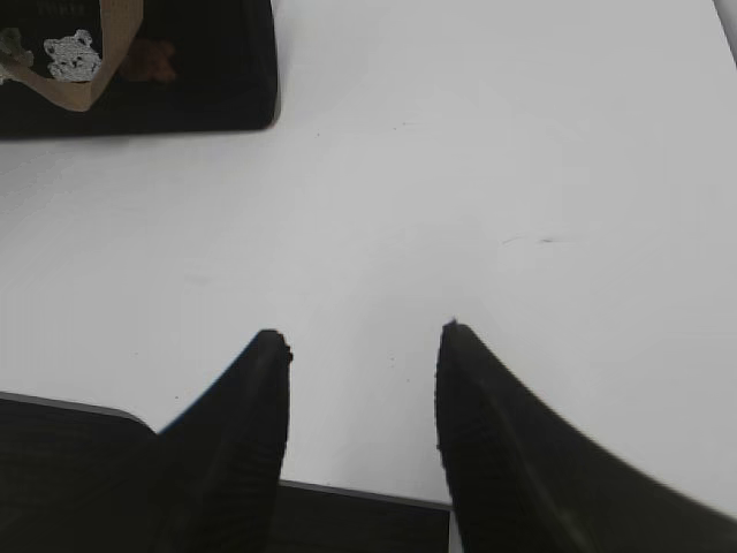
**For this image, determine the depth of the spot at pixel (504,466). Report lengths in millimetres. Number only.**
76

**Less than 170 mm between the lens and the spot at pixel (415,220)? Answer yes or no.**
No

**What's the range from the camera to the spot at pixel (187,368)? Report lengths in millimetres. Number only.**
336

**How far from the camera would you say the spot at pixel (252,206) is? Report lengths in millimetres. Number only.**
400

**Could you estimate how far the spot at pixel (422,230) is from the camera? Report lengths in millimetres. Number only.**
393

**How far back from the lens is the spot at pixel (603,339)? Report lengths in millimetres. Number only.**
353

